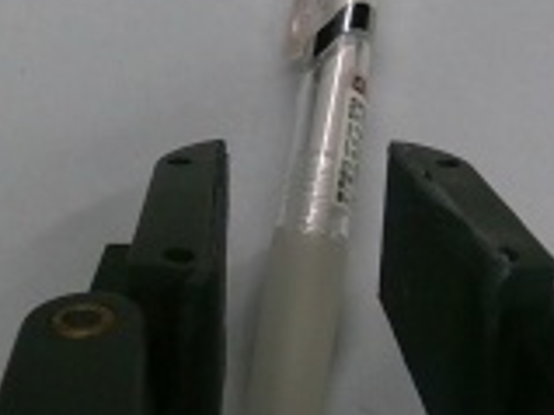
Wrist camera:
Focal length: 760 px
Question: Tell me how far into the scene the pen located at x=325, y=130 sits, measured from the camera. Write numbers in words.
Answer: Eleven centimetres

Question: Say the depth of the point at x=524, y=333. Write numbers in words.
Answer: Eight centimetres

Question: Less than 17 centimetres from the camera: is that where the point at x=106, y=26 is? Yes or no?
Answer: Yes

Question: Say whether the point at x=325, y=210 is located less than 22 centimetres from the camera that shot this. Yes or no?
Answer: Yes

